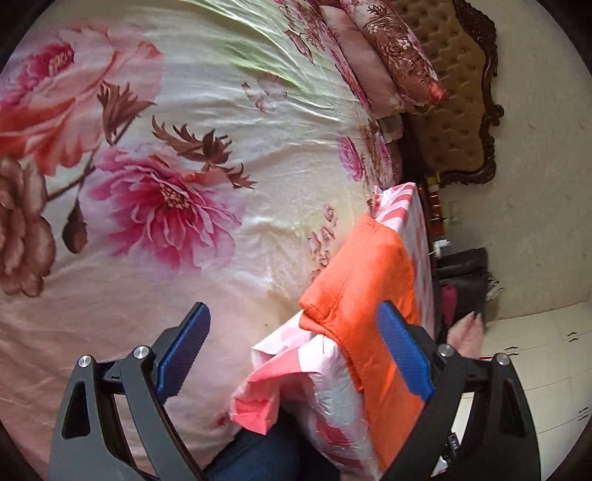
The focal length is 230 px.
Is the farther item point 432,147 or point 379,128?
point 432,147

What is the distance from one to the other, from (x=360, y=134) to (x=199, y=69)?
550mm

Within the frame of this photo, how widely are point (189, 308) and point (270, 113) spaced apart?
27.8 cm

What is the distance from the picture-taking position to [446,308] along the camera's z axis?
1.138 m

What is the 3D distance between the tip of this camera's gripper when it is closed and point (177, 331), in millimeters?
69

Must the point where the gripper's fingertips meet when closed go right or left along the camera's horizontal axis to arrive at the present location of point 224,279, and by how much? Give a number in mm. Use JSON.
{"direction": "left", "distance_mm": 69}

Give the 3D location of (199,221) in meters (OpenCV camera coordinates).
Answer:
(-0.089, -0.021, 0.197)

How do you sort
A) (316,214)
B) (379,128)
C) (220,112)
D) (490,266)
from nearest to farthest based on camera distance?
(220,112), (316,214), (379,128), (490,266)

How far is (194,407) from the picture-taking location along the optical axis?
0.158 m

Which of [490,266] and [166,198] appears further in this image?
[490,266]

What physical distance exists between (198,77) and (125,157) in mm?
139

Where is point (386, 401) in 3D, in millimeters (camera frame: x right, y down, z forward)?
(97, 169, 188)

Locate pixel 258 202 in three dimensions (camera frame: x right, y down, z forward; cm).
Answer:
(-4.4, -4.9, 26.4)

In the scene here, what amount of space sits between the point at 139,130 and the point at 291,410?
33.6cm

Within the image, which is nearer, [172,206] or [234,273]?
[172,206]

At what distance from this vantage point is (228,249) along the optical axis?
8.74 inches

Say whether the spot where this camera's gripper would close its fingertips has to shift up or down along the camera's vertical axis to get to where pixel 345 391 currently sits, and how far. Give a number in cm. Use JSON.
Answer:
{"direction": "down", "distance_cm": 7.1}

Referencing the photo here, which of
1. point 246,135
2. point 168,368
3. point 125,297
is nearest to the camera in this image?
point 168,368

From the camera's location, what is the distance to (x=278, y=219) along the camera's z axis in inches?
11.37

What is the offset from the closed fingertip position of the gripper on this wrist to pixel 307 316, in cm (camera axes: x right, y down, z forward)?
(0.8, 1.4, 1.9)

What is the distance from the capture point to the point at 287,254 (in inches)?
11.63

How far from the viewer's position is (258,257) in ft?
0.835

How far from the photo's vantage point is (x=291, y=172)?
321 millimetres

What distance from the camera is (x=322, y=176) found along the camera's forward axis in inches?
15.49

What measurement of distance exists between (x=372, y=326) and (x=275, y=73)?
399 millimetres

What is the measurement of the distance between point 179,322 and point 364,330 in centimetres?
14.9

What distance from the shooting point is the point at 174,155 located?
0.176m
